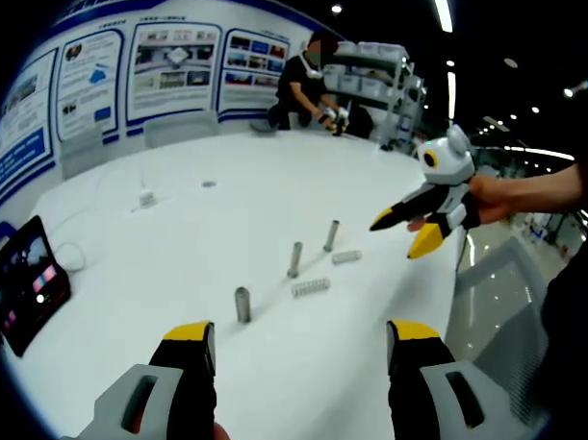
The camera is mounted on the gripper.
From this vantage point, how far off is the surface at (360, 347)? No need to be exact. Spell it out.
Twenty centimetres

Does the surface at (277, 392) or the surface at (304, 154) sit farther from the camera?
The surface at (304, 154)

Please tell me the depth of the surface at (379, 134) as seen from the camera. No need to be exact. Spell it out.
Two hundred thirteen centimetres

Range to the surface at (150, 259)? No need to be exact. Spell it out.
Twenty-six centimetres

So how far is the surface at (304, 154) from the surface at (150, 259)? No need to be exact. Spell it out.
Seventy-three centimetres

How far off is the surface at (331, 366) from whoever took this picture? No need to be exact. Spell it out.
Eighteen centimetres

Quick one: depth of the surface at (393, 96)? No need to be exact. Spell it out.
One hundred seventy centimetres

